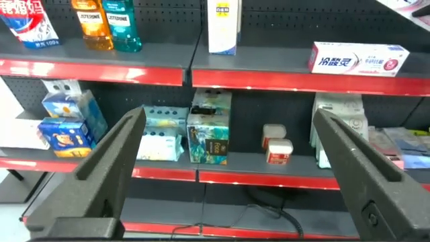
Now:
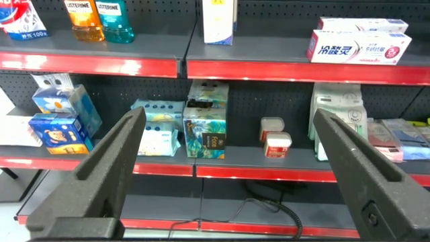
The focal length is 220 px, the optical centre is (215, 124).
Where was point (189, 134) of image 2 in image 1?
[193, 140]
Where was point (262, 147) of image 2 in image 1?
[264, 154]
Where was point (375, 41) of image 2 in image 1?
[373, 54]
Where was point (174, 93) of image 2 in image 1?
[178, 100]
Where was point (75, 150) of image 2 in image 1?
[81, 154]
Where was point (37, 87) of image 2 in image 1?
[46, 92]
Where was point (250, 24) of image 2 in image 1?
[253, 35]
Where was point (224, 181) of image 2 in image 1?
[226, 187]
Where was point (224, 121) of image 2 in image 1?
[226, 127]
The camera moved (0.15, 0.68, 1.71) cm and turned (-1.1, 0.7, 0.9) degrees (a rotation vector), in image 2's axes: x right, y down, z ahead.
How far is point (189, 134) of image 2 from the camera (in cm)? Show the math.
Match in image 1: (193, 140)
Lens distortion: small
Without the rotation = (193, 140) rotated by (1.1, -0.7, -0.9) degrees = (191, 136)
Parallax in x = 191 − 189 = 2 px, too small to triangulate
Estimated depth ≈ 69.7 cm
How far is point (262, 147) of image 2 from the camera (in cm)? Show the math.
Match in image 1: (264, 154)
Lens distortion: small
Without the rotation = (264, 154) rotated by (1.1, -0.7, -0.9) degrees = (262, 149)
Parallax in y = 149 − 147 = 2 px, too small to triangulate
Estimated depth ≈ 83.1 cm
